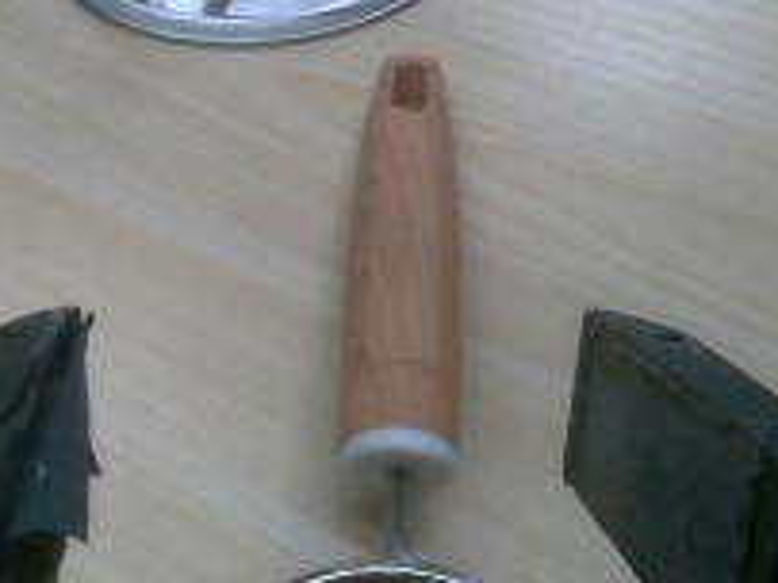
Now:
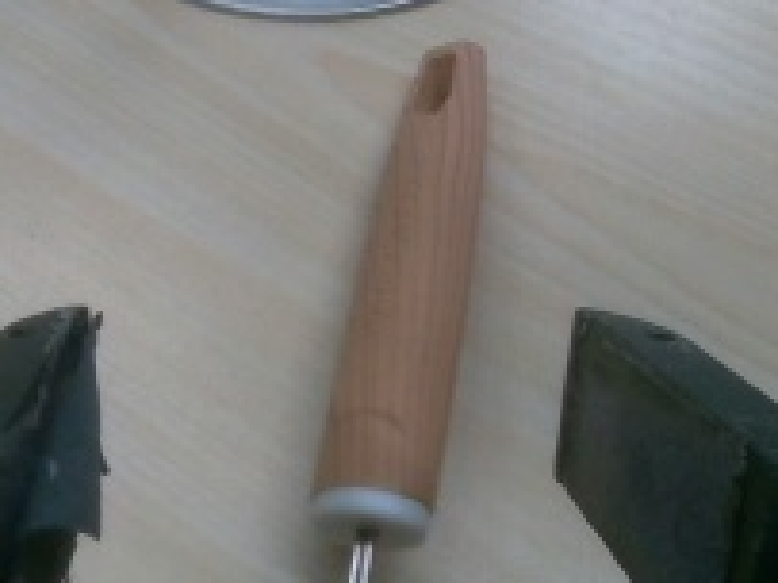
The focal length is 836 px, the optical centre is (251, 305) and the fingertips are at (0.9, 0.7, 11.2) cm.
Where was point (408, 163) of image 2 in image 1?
[400, 155]
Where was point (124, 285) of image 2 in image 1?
[115, 287]
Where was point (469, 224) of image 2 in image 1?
[452, 208]
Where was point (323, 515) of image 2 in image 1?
[354, 458]
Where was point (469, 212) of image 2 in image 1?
[451, 198]
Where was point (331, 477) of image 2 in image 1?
[359, 423]
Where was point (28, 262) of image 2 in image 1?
[26, 274]
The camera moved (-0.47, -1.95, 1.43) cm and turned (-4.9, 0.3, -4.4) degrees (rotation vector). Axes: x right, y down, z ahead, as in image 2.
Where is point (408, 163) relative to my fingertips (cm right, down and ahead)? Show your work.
Same point in image 1: (400, 155)
Lens distortion: small
With the camera's turn undone = (400, 155) rotated by (4.9, -0.3, 4.4) degrees = (412, 92)
Disparity in y = 92 - 163 = -71 px
Pixels from centre = 92 - 305 = -213 px
Depth = (focal length * move down - pixels from centre * move ahead) / disparity = (836 * (-1.95) - (-213) * 1.43) / (-71) = (-1630.2 - (-304.59)) / (-71) = -1325.61 / (-71) = 18.7 cm
Right of the camera = (x - centre x) * depth / focal length = (408 - 251) * 18.7 / 836 = 3.5 cm
Down from the camera = (y - centre y) * depth / focal length = (163 - 305) * 18.7 / 836 = -3.2 cm
Offset = (right, down, depth) - fingertips = (3.5, -3.2, 18.7) - (0.9, 0.7, 11.2) = (2.6, -3.9, 7.5) cm
Between the fingers? no
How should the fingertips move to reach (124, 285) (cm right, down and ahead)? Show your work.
Same point in image 1: (115, 287)
Lens distortion: small
With the camera's turn undone = (115, 287) rotated by (4.9, -0.3, 4.4) degrees = (114, 205)
Disparity in y = 205 - 285 = -80 px
Pixels from centre = 205 - 305 = -100 px
Depth = (focal length * move down - pixels from centre * move ahead) / disparity = (836 * (-1.95) - (-100) * 1.43) / (-80) = (-1630.2 - (-143)) / (-80) = -1487.2 / (-80) = 18.6 cm
Right of the camera = (x - centre x) * depth / focal length = (124 - 251) * 18.6 / 836 = -2.8 cm
Down from the camera = (y - centre y) * depth / focal length = (285 - 305) * 18.6 / 836 = -0.4 cm
Offset = (right, down, depth) - fingertips = (-2.8, -0.4, 18.6) - (0.9, 0.7, 11.2) = (-3.7, -1.1, 7.4) cm
Between the fingers? no
